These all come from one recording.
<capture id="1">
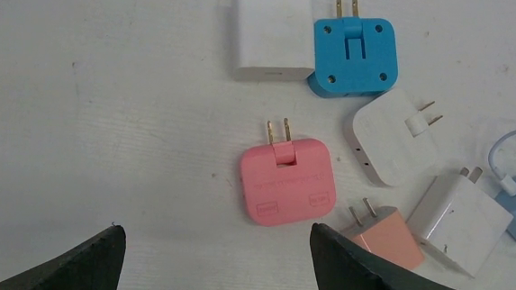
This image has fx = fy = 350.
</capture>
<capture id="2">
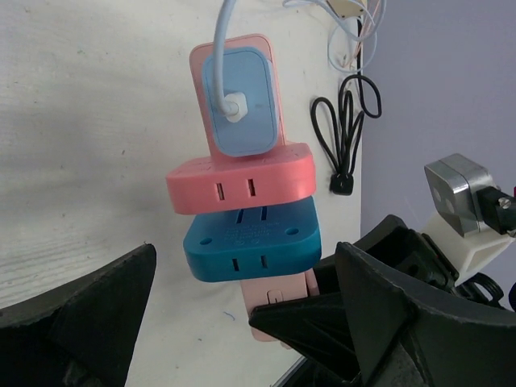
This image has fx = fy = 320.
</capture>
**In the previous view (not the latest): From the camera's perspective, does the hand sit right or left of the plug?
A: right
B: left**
B

